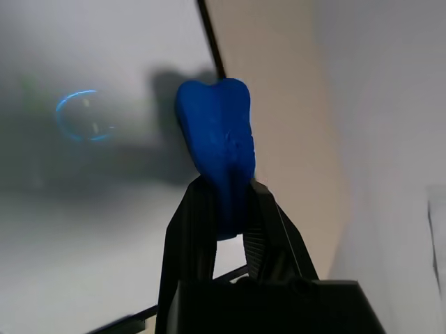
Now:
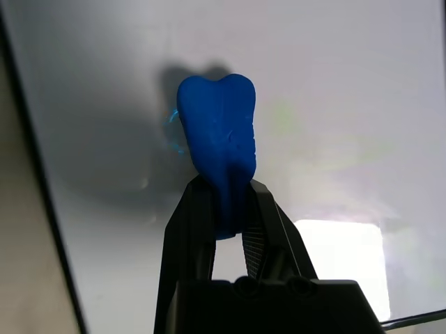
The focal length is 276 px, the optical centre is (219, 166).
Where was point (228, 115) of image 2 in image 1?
moved
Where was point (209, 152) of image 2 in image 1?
moved
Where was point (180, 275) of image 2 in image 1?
on the gripper
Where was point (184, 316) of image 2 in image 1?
on the gripper
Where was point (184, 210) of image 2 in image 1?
on the gripper
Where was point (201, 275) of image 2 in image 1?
on the gripper
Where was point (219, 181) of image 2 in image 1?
moved
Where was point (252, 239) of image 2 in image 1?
on the gripper
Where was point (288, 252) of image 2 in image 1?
on the gripper
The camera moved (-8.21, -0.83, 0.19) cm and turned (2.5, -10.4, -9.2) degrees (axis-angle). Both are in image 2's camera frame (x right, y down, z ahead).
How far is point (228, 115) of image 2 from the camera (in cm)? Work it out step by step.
Match in image 1: it moved, so can't triangulate
Depth by eye ≈ 12.6 cm
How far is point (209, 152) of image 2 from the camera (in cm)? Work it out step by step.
Match in image 1: it moved, so can't triangulate
Depth by eye ≈ 12.3 cm
